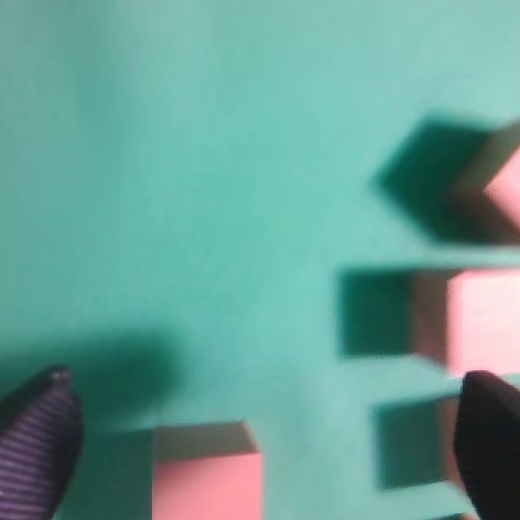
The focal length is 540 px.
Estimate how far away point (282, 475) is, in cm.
18.5
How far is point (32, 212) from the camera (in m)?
0.17
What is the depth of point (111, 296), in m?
0.17
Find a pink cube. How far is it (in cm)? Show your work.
Position in the image: (208, 470)
Edge pixels: (153, 475), (261, 475)
Apparent span = 261 - 153 = 108 px
True span ≈ 2.7 cm
Depth = focal length × true span / apparent span = 540 × 2.7 / 108 = 13.5 cm
